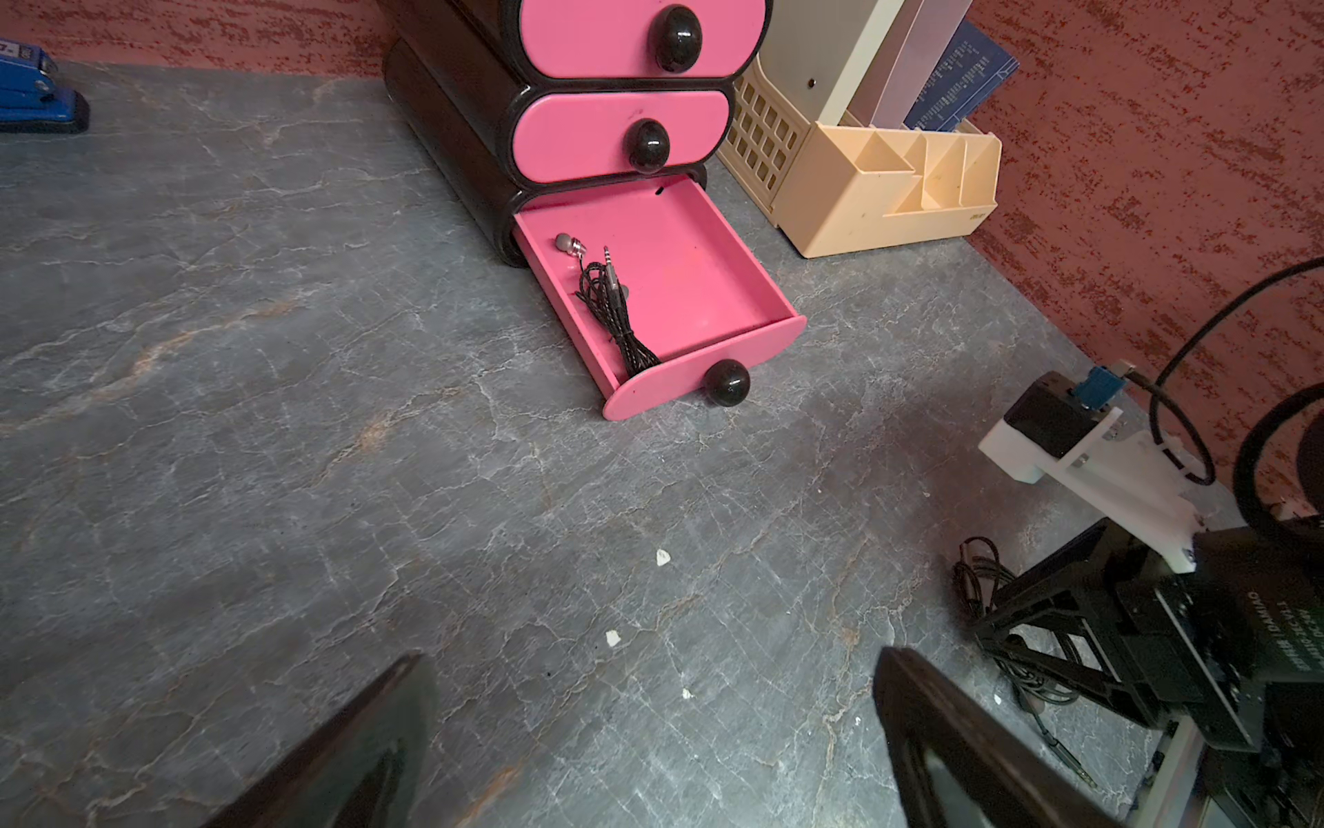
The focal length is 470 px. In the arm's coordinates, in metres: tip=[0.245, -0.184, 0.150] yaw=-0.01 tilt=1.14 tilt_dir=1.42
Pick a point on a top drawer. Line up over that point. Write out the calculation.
Top drawer: pixel (567, 41)
Spot straight below the gripper: (561, 734)
Gap right in the image ~ -0.050 m
Gap up in the image ~ 0.273 m
Image right, in the arm's axes = (cos(yaw), sin(yaw)) = (cos(-0.01), sin(-0.01)) = (1.000, -0.010)
Image up, in the arm's axes = (-sin(yaw), cos(yaw)) = (0.010, 1.000)
Move = gap right * image right + gap up * image up = -0.050 * (1.000, -0.010) + 0.273 * (0.010, 1.000) = (-0.047, 0.274) m
New position = tip + move = (0.245, -0.184) + (-0.047, 0.274) = (0.198, 0.090) m
Length of the move = sqrt((-0.047)**2 + 0.274**2) = 0.278 m
Lined up to begin with (within 0.02 m)? 0.278 >= 0.02, so no
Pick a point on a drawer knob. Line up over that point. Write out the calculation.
Drawer knob: pixel (645, 139)
Spot straight below the gripper: (561, 734)
Gap right in the image ~ 0.004 m
Gap up in the image ~ 0.294 m
Image right, in the arm's axes = (cos(yaw), sin(yaw)) = (cos(-0.01), sin(-0.01)) = (1.000, -0.010)
Image up, in the arm's axes = (-sin(yaw), cos(yaw)) = (0.010, 1.000)
Move = gap right * image right + gap up * image up = 0.004 * (1.000, -0.010) + 0.294 * (0.010, 1.000) = (0.007, 0.294) m
New position = tip + move = (0.245, -0.184) + (0.007, 0.294) = (0.252, 0.110) m
Length of the move = sqrt(0.007**2 + 0.294**2) = 0.294 m
Lined up to begin with (within 0.02 m)? 0.294 >= 0.02, so no
